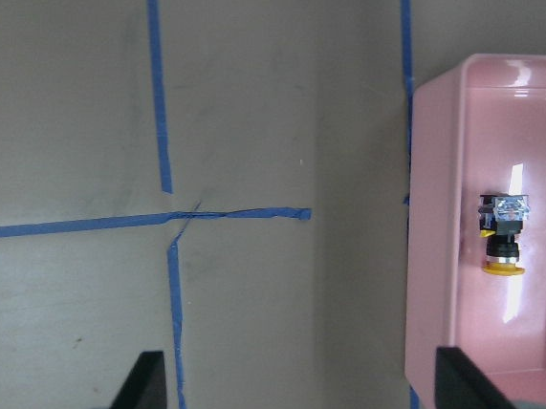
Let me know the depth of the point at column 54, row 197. 14.6 in
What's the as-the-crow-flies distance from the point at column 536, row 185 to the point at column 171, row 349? 14.6 in
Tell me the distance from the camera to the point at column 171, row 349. 15.9 in
